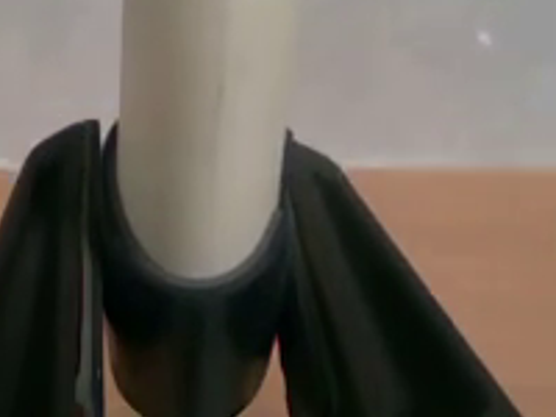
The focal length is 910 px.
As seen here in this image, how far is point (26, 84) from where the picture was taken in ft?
2.195

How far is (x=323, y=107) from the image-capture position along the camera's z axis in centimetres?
75.9

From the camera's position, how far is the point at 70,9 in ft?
2.092

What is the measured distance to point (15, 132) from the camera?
688mm

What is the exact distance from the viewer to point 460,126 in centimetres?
81.3

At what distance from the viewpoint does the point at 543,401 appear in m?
0.614

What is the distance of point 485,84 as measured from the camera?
79.0 cm
